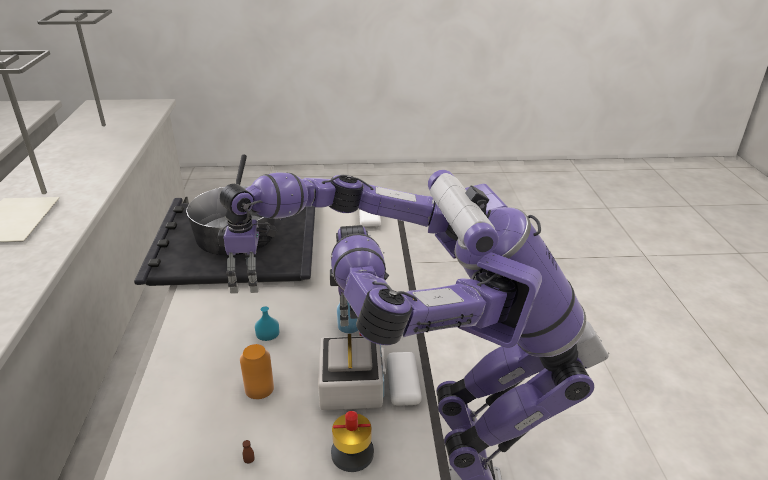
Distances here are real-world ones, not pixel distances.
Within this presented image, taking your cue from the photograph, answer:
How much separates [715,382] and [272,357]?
7.172 ft

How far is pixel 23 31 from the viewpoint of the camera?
4.06 m

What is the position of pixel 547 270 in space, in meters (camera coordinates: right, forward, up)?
(0.433, 1.587, -0.081)

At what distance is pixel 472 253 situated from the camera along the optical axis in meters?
1.42

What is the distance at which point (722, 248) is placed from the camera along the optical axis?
3.76m

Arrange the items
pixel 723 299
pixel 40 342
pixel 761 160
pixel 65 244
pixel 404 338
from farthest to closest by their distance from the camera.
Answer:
pixel 761 160
pixel 723 299
pixel 65 244
pixel 40 342
pixel 404 338

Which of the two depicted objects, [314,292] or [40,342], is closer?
[314,292]

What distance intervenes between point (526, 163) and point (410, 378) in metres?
3.54

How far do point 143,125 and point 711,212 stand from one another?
3.73m

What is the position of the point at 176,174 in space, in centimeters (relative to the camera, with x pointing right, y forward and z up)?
(-134.6, 388.4, 42.5)

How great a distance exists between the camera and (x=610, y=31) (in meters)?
4.32

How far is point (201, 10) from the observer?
4.07 metres

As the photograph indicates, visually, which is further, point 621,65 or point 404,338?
point 621,65

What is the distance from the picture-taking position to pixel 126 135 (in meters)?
3.26

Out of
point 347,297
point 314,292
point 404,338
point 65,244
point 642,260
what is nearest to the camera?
point 347,297

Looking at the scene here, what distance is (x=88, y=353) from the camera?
8.233 feet

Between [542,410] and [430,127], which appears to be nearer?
[542,410]

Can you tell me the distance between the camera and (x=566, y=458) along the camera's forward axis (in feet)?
7.95

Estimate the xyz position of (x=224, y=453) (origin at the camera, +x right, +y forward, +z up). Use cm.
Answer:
(-37.3, 140.2, -50.0)

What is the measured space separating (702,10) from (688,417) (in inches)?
121.75

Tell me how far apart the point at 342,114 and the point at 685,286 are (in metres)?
2.62

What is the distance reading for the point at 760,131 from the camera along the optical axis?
467.5 cm

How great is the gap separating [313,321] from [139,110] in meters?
2.40
